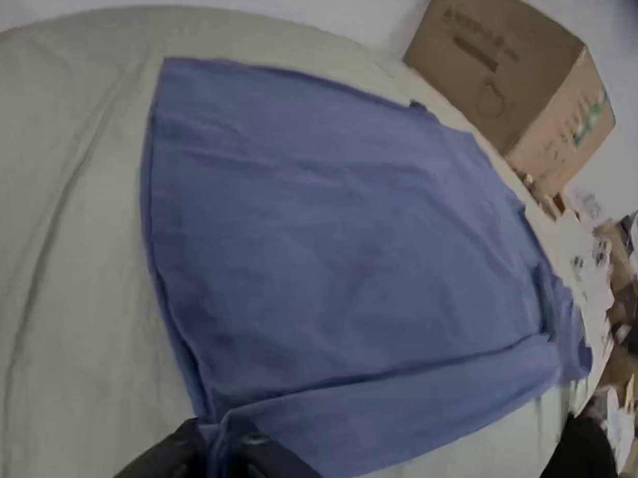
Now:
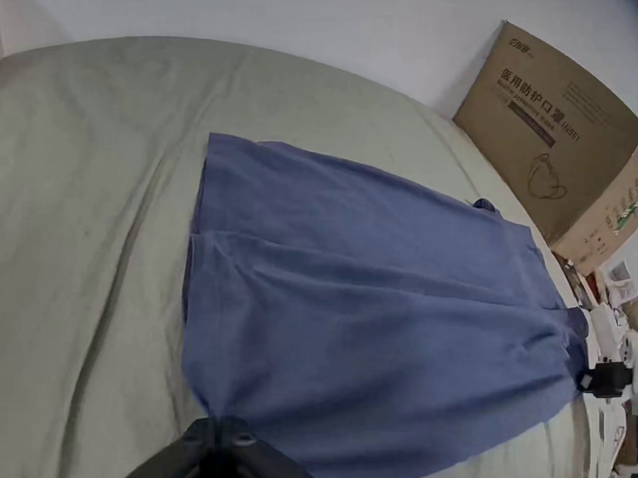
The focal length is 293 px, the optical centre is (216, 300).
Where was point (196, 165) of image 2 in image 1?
[153, 80]
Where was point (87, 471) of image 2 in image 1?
[64, 248]
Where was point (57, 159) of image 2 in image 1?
[41, 86]
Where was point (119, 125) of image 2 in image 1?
[89, 62]
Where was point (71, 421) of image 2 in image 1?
[54, 217]
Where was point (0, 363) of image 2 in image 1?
out of view
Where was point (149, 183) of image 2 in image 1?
[115, 89]
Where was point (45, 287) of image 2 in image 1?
[36, 150]
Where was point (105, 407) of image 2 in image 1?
[82, 204]
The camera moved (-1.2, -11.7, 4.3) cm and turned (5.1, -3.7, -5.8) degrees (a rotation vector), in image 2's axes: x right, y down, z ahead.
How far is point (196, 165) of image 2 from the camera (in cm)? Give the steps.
In image 1: (153, 80)
Lens distortion: too large to triangulate
Estimated depth ~ 25.9 cm
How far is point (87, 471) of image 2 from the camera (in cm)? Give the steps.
In image 1: (64, 248)
Lens distortion: too large to triangulate
Estimated depth ~ 12.9 cm
